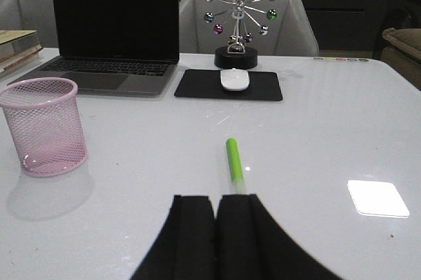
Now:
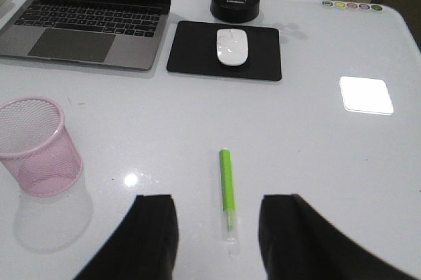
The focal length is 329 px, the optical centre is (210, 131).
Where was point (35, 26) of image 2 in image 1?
[58, 71]
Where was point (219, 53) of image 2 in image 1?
[222, 82]
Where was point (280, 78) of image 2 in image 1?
[281, 99]
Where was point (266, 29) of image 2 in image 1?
[265, 72]
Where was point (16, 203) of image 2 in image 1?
[15, 181]
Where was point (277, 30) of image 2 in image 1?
[275, 73]
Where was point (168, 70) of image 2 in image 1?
[176, 96]
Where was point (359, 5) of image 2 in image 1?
[347, 59]
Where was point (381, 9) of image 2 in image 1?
[367, 60]
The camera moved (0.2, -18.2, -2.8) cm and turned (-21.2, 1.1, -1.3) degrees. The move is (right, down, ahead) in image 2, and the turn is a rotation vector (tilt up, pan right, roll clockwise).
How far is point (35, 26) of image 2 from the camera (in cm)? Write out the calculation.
In image 1: (58, 71)
Lens distortion: small
Corrected for the turn = (58, 71) rotated by (21.2, -1.1, 1.3) degrees = (29, -77)
Parallax in y = -77 - 26 = -103 px
Pixels from centre = -77 - 131 = -208 px
Depth = (focal length * move down - pixels from centre * move ahead) / parallax = (329 * (-18.2) - (-208) * (-2.8)) / (-103) = (-5987.8 - 582.4) / (-103) = -6570.2 / (-103) = 63.8 cm
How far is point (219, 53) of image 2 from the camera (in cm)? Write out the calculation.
In image 1: (222, 82)
Lens distortion: small
Corrected for the turn = (222, 82) rotated by (21.2, -1.1, 1.3) degrees = (220, -56)
Parallax in y = -56 - 53 = -109 px
Pixels from centre = -56 - 131 = -187 px
Depth = (focal length * move down - pixels from centre * move ahead) / parallax = (329 * (-18.2) - (-187) * (-2.8)) / (-109) = (-5987.8 - 523.6) / (-109) = -6511.4 / (-109) = 59.7 cm
